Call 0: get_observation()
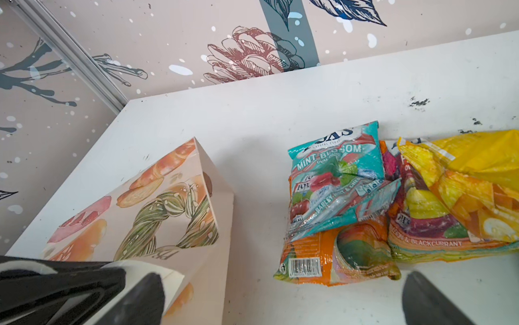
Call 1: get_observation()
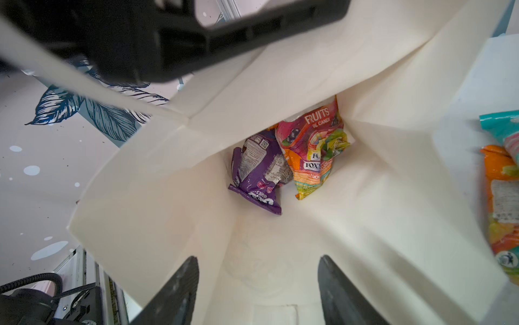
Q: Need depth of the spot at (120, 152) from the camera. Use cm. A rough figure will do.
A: 9 cm
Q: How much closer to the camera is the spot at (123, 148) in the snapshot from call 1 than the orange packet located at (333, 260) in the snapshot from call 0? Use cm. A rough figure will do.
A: 19 cm
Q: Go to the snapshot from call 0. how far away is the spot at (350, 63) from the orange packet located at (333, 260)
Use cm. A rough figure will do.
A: 38 cm
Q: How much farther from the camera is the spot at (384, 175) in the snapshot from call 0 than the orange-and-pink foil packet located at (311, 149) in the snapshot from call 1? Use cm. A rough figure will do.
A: 5 cm
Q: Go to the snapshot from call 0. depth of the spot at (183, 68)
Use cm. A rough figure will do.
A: 71 cm
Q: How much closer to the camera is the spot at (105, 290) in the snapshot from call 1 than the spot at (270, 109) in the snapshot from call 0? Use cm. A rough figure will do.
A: 18 cm
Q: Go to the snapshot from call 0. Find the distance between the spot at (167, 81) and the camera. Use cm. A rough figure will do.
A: 76 cm
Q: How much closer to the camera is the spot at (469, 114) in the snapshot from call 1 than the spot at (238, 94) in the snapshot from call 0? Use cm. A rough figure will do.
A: 37 cm
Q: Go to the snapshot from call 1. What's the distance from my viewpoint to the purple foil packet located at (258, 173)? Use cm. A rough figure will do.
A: 27 cm
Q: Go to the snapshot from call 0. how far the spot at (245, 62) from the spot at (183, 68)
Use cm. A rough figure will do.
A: 18 cm
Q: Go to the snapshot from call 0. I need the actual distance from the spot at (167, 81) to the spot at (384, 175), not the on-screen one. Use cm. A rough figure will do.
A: 64 cm
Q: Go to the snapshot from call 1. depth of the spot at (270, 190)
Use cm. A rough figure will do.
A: 28 cm
